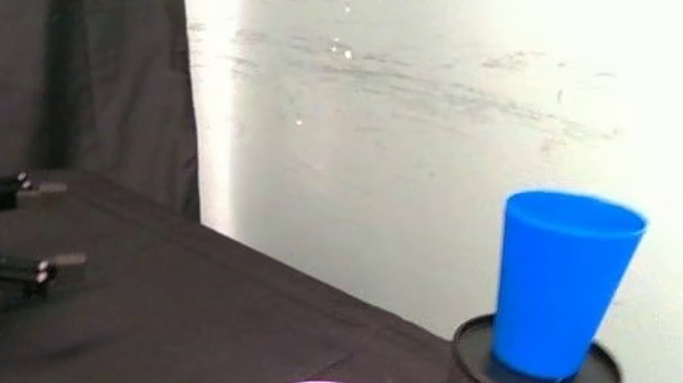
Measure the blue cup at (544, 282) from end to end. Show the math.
True size: about 9.6 cm
Opposite edges: (506, 364), (585, 196)
Size in pixels = sqrt((585 - 506)^2 + (364 - 196)^2) = 186 px
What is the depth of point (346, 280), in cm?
96.1
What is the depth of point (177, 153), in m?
0.99
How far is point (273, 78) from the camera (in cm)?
94.5
